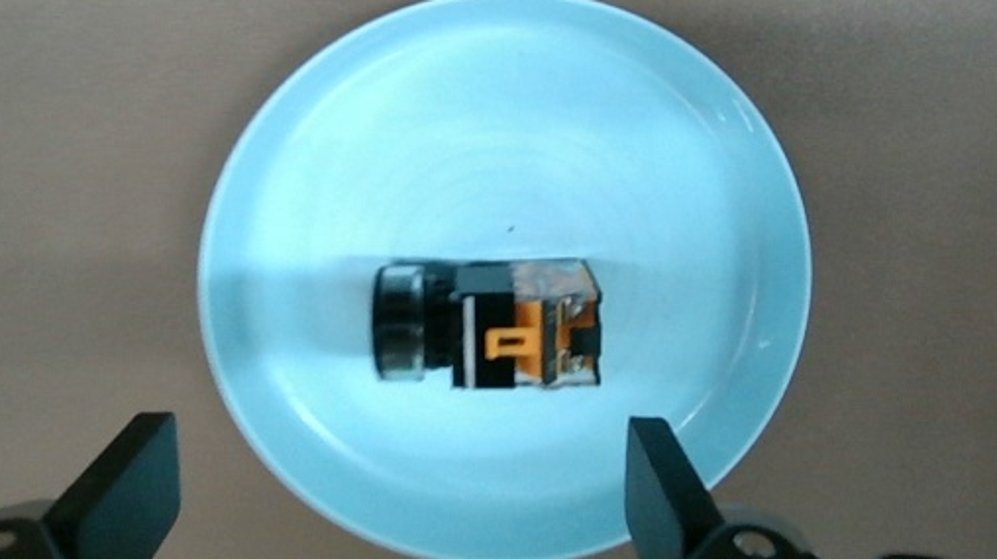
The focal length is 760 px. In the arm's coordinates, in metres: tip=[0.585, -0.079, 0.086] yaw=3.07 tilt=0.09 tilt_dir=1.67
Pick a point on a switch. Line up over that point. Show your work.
Switch: pixel (493, 324)
Where the gripper would land: (411, 348)
Gap right in the image ~ 0.024 m
Gap up in the image ~ 0.009 m
Image right, in the arm's axes = (cos(yaw), sin(yaw)) = (cos(3.07), sin(3.07)) = (-0.997, 0.072)
Image up, in the arm's axes = (-sin(yaw), cos(yaw)) = (-0.072, -0.997)
Move = gap right * image right + gap up * image up = 0.024 * (-0.997, 0.072) + 0.009 * (-0.072, -0.997) = (-0.025, -0.007) m
Goal = tip + move = (0.585, -0.079) + (-0.025, -0.007) = (0.560, -0.086) m
Length of the move = sqrt((-0.025)**2 + (-0.007)**2) = 0.026 m
Lined up before moving (within 0.02 m)? 0.026 >= 0.02, so no
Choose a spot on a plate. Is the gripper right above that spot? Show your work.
Plate: pixel (503, 85)
Where the gripper would land: (411, 348)
Gap right in the image ~ 0.030 m
Gap up in the image ~ 0.074 m
Image right, in the arm's axes = (cos(yaw), sin(yaw)) = (cos(3.07), sin(3.07)) = (-0.997, 0.072)
Image up, in the arm's axes = (-sin(yaw), cos(yaw)) = (-0.072, -0.997)
Move = gap right * image right + gap up * image up = 0.030 * (-0.997, 0.072) + 0.074 * (-0.072, -0.997) = (-0.035, -0.072) m
Goal = tip + move = (0.585, -0.079) + (-0.035, -0.072) = (0.550, -0.151) m
Length of the move = sqrt((-0.035)**2 + (-0.072)**2) = 0.080 m
Lined up (within 0.02 m)? 0.080 >= 0.02, so no
